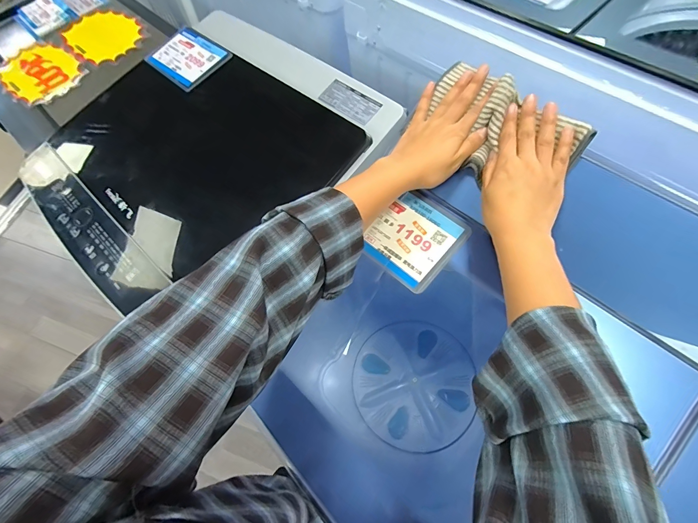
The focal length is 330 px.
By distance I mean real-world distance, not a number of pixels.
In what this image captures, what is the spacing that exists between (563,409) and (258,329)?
0.207 m

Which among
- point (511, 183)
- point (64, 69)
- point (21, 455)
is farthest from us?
point (64, 69)

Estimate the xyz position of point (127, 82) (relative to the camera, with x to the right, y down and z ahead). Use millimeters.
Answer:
(-437, -353, 642)

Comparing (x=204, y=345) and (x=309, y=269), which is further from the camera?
(x=309, y=269)

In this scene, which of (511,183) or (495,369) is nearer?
(495,369)

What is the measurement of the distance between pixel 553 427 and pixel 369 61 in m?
0.765

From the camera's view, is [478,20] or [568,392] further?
[478,20]

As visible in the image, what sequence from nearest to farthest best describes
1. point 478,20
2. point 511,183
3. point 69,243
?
point 511,183, point 69,243, point 478,20

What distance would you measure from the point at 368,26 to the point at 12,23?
104.7 centimetres

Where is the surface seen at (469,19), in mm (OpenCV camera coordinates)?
(228, -458, 615)

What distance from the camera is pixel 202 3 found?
1177mm

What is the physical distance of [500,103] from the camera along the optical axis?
36.7 centimetres

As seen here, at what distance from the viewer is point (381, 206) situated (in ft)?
1.151

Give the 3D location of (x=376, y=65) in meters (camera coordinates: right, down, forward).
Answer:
(0.061, -0.438, 0.725)

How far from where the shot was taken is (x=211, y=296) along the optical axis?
9.61 inches

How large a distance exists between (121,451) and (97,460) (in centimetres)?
1.0

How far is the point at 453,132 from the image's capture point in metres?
0.392

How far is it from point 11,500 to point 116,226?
445 mm

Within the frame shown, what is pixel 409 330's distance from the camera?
3.217ft

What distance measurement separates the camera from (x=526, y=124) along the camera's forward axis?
365mm

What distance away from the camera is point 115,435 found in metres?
0.175

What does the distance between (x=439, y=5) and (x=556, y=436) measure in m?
0.710

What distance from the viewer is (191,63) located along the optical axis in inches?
24.53
